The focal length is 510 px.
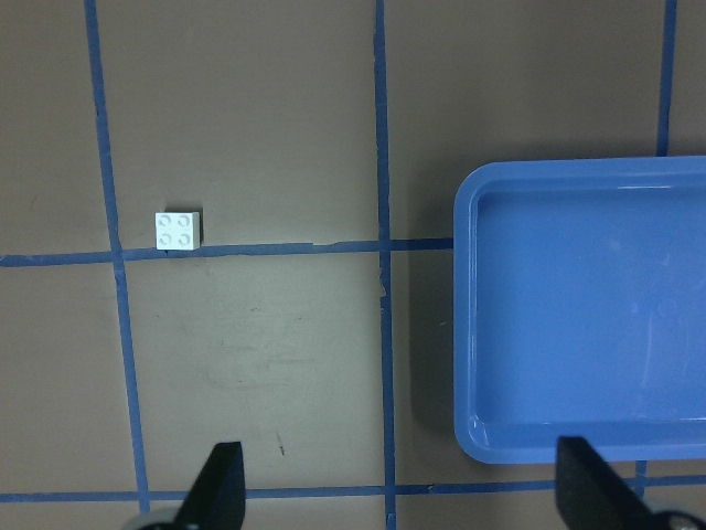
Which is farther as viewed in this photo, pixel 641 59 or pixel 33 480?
pixel 33 480

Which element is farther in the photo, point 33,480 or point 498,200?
point 33,480

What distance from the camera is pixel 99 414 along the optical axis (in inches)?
19.13

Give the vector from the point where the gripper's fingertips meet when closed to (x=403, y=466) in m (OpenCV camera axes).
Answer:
(0.033, 0.133, 0.329)

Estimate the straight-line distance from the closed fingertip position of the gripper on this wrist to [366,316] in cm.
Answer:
30.5

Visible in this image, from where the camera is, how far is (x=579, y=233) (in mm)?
448

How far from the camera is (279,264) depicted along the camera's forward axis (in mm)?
458

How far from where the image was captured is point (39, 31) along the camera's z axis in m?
0.429

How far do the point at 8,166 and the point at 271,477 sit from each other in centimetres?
37.1

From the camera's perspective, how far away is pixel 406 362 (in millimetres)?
472

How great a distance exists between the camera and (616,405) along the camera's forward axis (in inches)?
18.61

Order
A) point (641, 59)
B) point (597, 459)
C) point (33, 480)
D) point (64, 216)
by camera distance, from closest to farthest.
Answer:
point (597, 459) → point (641, 59) → point (64, 216) → point (33, 480)

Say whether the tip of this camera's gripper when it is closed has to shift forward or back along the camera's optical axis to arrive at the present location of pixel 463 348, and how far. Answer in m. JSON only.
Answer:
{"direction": "forward", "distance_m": 0.273}

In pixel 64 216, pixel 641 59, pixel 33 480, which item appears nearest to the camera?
pixel 641 59

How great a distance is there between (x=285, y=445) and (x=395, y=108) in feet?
1.066

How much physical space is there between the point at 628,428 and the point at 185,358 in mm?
411

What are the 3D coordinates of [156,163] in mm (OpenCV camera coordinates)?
(-174, -90, 446)

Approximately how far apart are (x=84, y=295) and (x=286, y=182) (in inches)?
8.37

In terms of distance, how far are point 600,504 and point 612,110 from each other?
1.308ft

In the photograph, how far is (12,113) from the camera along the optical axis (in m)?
0.440

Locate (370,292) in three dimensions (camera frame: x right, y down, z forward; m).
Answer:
(0.013, 0.022, 0.461)

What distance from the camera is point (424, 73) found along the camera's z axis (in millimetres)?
430

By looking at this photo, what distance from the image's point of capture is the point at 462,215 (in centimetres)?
41.6

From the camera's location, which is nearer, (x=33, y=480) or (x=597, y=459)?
(x=597, y=459)

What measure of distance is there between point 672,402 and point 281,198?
1.322 feet

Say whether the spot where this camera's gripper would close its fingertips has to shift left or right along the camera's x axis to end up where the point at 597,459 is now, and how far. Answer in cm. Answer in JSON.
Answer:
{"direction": "right", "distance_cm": 4.8}

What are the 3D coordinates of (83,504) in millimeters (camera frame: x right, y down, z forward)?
(-268, 233, 502)
